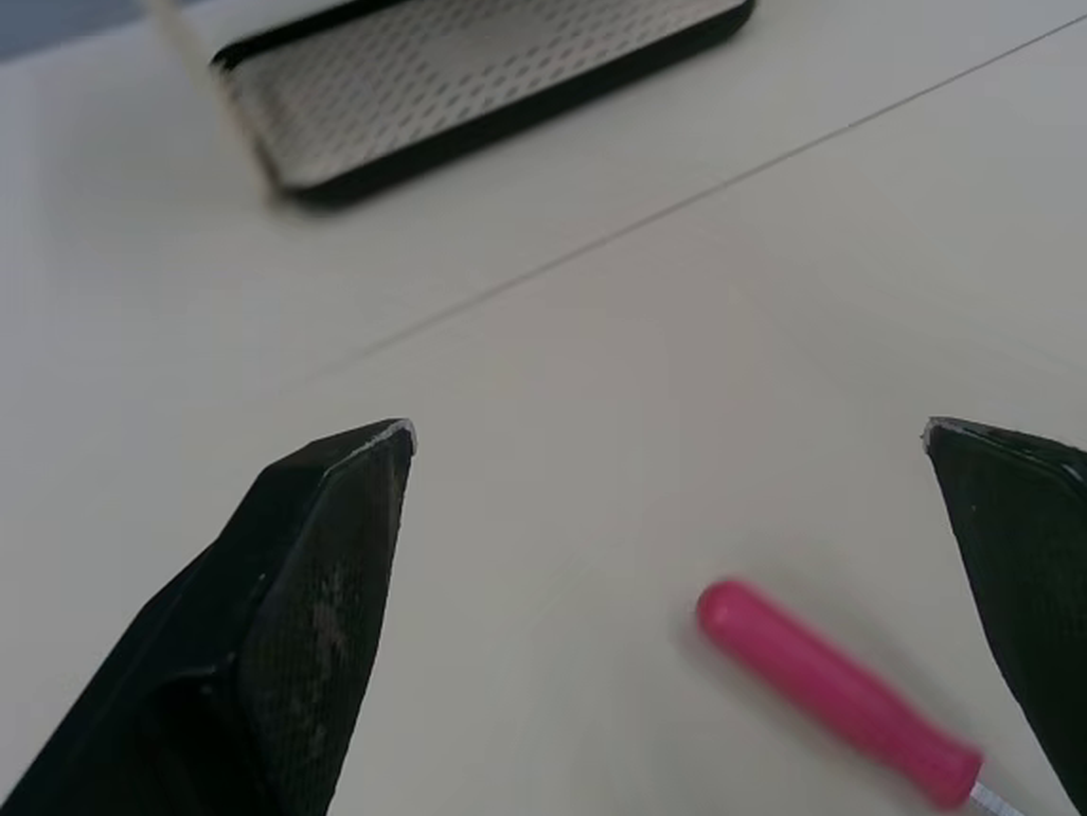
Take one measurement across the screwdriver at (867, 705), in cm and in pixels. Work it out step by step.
Actual size ≈ 1.9 cm
Edge pixels: (844, 738), (884, 683)
Size in pixels = sqrt((884 - 844)^2 + (738 - 683)^2) = 68 px
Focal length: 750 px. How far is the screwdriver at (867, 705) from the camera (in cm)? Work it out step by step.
Distance = focal length * actual size / size in pixels = 750 * 1.9 / 68 = 21.0 cm
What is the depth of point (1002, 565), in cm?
8.4
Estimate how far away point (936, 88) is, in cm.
40.7
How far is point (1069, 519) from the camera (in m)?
0.072
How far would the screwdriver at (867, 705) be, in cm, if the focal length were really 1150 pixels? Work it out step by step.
Distance = focal length * actual size / size in pixels = 1150 * 1.9 / 68 = 32.1 cm
